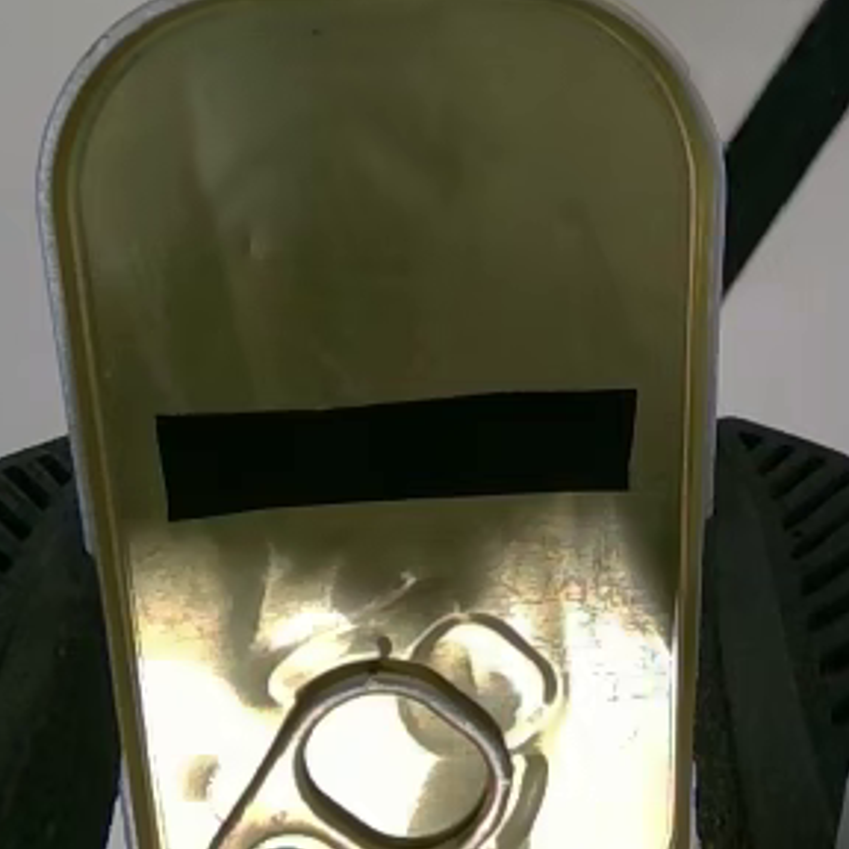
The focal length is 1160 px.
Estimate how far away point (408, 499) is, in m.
0.10
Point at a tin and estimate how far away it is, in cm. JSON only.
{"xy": [387, 260], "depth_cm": 9.8}
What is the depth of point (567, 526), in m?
0.10
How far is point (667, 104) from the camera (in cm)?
9.8
